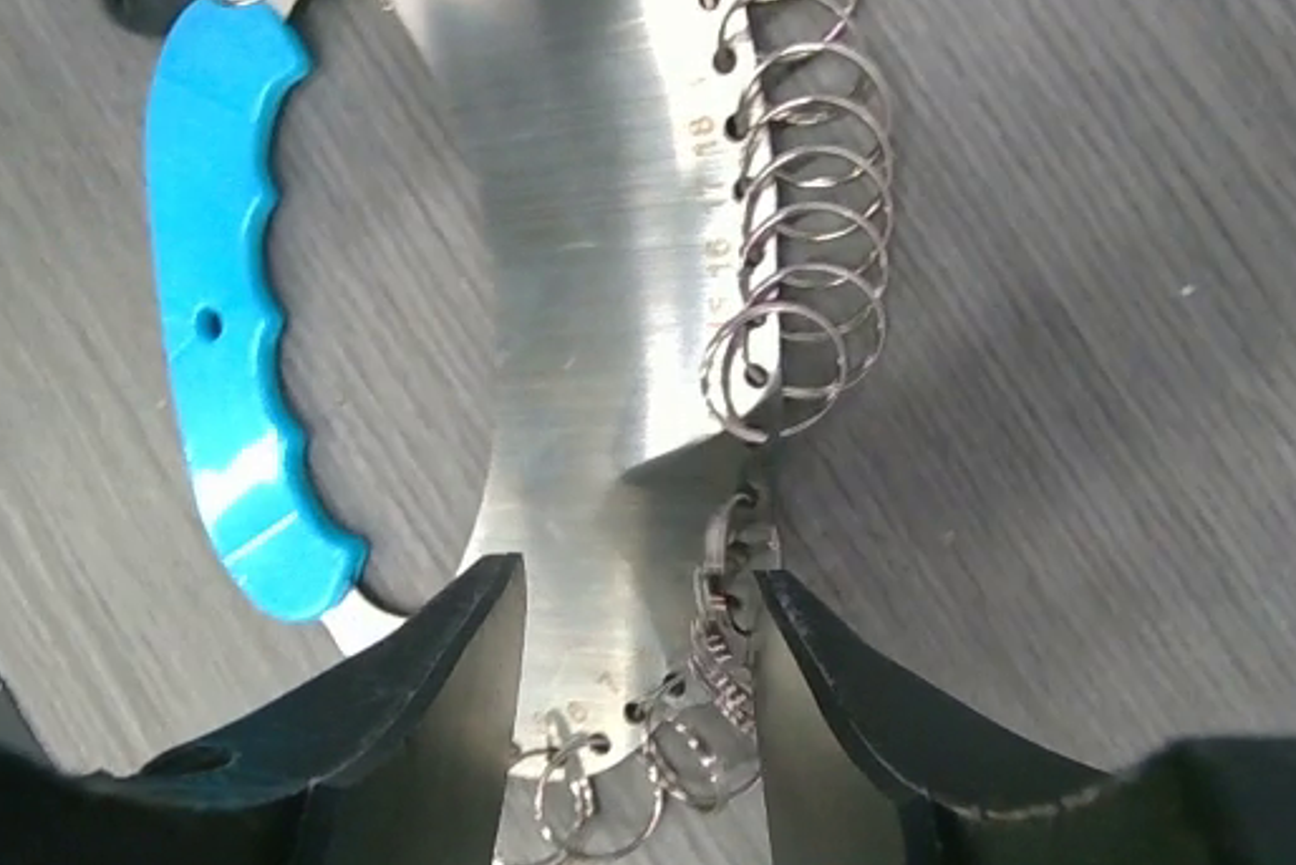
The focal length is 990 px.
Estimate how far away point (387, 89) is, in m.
0.173
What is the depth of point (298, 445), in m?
0.189
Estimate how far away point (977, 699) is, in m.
0.157
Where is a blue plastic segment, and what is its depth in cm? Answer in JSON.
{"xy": [233, 59], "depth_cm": 17.5}
